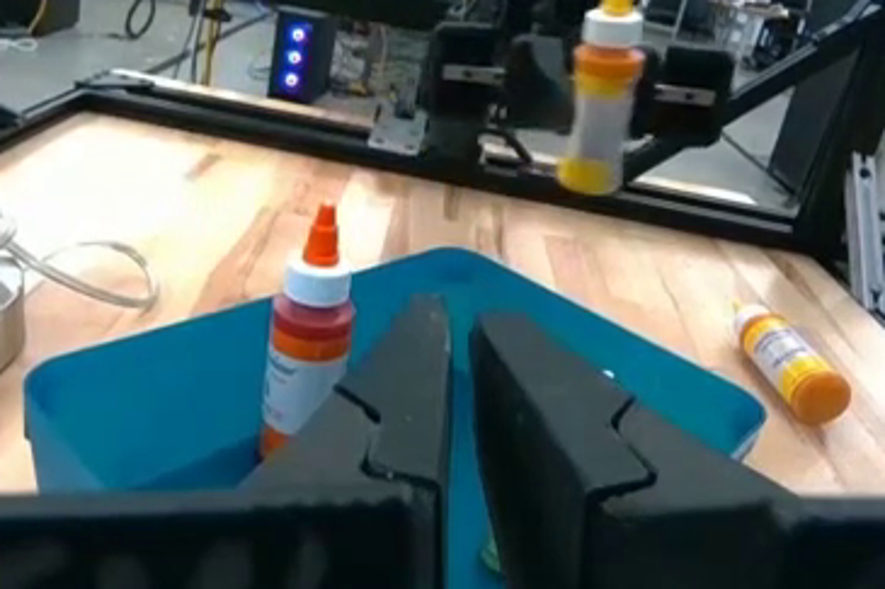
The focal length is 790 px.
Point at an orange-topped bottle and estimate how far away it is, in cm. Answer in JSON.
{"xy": [311, 309], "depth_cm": 32.4}
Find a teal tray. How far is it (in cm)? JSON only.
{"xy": [139, 403], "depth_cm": 33.4}
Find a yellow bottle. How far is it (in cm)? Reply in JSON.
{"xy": [808, 381], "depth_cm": 52.2}
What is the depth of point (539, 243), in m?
0.77
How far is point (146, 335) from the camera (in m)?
0.33
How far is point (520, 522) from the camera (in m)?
0.08
